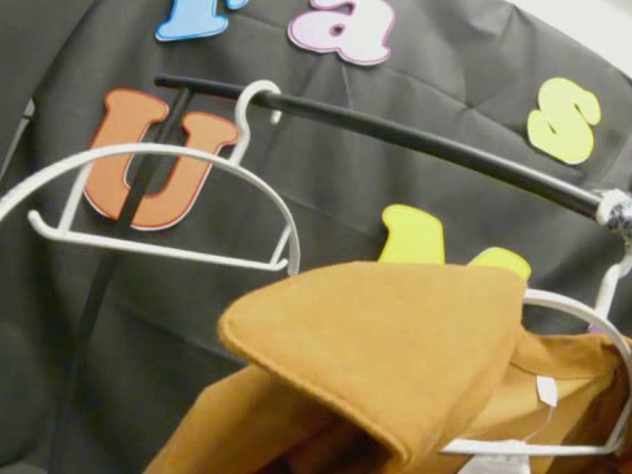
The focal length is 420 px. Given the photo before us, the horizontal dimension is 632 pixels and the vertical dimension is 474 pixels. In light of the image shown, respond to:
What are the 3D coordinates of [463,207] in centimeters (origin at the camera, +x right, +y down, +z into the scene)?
(28.3, -6.9, 76.0)

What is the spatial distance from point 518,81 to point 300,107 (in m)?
0.691

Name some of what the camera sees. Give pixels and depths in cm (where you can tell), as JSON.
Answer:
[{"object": "brown coat", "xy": [389, 369]}, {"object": "white hanger", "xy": [607, 288]}, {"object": "black rail", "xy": [466, 160], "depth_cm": 25.5}]

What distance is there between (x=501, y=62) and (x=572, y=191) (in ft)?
2.388

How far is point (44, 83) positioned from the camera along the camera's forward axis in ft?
2.353

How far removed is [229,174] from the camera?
75.6 cm

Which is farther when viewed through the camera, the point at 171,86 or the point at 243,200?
the point at 243,200

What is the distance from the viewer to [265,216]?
759 millimetres

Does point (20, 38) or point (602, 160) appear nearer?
point (20, 38)

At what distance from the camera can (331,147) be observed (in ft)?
2.492

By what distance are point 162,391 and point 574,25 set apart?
145.5 cm

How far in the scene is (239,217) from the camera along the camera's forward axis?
0.760 meters

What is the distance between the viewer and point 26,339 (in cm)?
77.3

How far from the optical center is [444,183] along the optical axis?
29.85 inches

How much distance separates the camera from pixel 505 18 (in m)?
0.775

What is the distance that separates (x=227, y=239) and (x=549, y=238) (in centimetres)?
65.6

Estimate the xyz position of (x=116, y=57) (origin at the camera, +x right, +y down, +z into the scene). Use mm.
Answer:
(-423, -449, 745)
